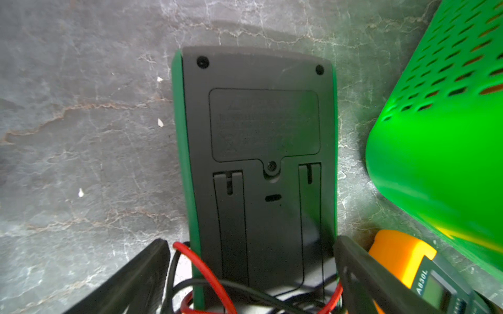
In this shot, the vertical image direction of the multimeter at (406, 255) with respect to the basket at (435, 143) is down.
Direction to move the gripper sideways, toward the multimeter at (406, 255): right.
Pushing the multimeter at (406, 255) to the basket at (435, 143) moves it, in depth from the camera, closer
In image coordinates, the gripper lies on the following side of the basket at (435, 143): left.
